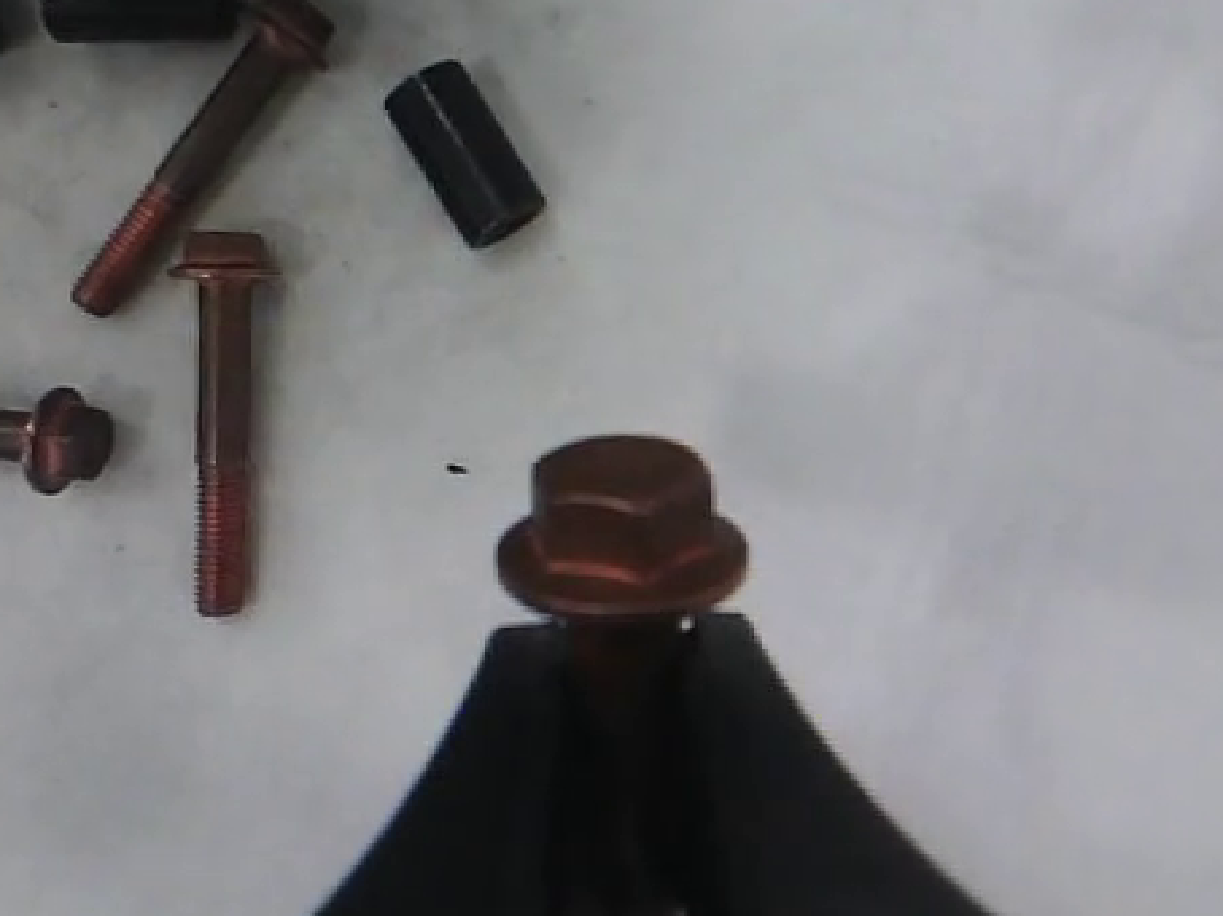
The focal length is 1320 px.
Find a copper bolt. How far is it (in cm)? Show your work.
Location: (292, 33)
Edges: (112, 311), (311, 4)
Size in pixels = √((311 - 112)² + (311 - 4)²) = 366 px
Physical size ≈ 7.2 cm
Distance from the camera = focal length · physical size / size in pixels = 1320 · 7.2 / 366 = 26.0 cm
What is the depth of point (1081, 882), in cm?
25.6
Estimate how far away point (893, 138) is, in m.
0.265
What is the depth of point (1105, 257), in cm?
26.2
